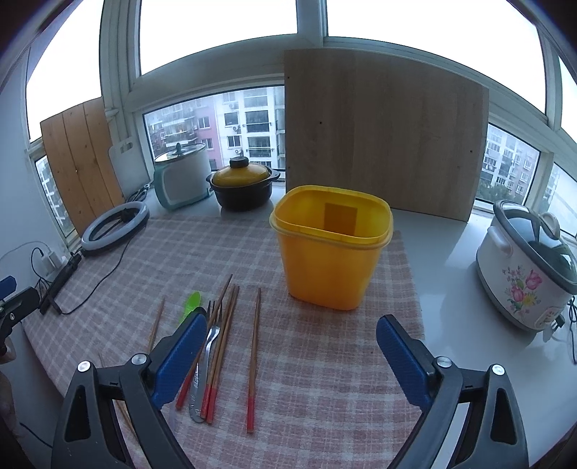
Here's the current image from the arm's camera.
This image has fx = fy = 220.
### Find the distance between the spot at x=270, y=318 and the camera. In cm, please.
About 30.3cm.

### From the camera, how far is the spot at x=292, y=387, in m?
Around 0.223m.

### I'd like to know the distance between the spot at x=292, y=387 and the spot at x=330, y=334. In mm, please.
Close to 87mm.

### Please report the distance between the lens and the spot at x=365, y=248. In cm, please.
20.6cm from the camera.

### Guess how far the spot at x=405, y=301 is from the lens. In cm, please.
The spot at x=405, y=301 sits about 30.4cm away.

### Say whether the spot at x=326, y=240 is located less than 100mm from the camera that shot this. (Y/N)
N

